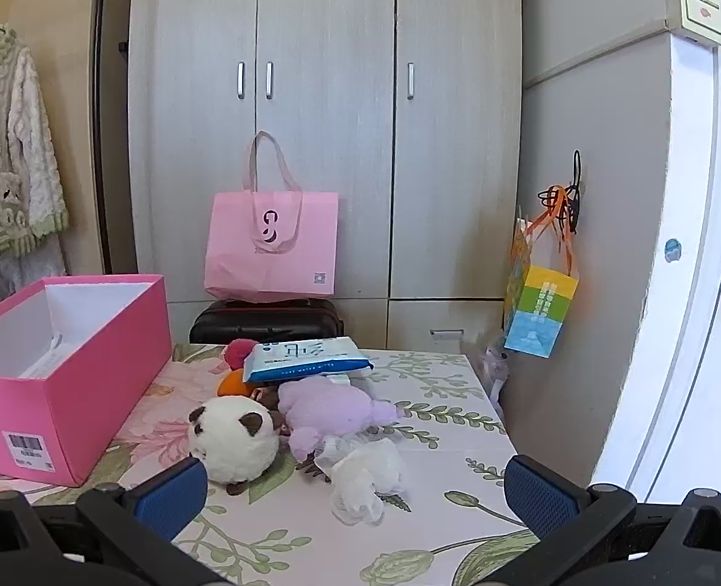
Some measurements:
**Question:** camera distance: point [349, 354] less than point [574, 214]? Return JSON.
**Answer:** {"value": true}

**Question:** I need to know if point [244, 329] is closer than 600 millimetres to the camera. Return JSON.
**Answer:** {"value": false}

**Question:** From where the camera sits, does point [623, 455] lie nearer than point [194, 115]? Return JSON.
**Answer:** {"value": true}

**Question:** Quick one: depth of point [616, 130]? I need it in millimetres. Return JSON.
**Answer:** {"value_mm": 711}

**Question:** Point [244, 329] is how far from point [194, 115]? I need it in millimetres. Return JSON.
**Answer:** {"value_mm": 576}

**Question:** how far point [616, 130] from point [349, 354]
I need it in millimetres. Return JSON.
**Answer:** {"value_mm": 646}

